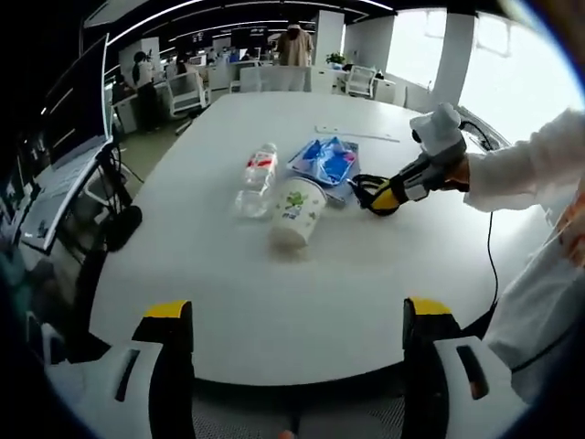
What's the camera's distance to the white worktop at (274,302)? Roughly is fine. I'd say 0.22 m.
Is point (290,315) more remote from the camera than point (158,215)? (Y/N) N
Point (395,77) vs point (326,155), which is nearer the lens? That's point (326,155).
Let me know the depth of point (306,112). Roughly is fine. 0.65 m.
